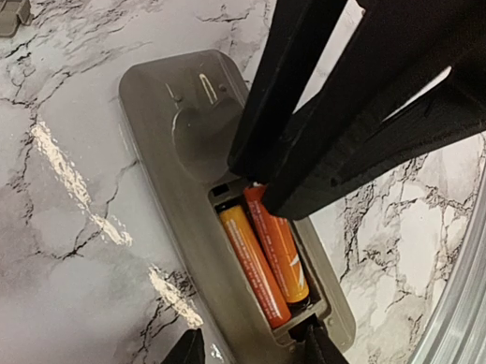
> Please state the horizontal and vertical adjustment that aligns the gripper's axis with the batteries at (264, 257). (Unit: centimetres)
You'd move 0.3 centimetres right and 2.2 centimetres up.
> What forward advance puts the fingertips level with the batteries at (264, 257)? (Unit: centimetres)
Looks like 1.9 centimetres.
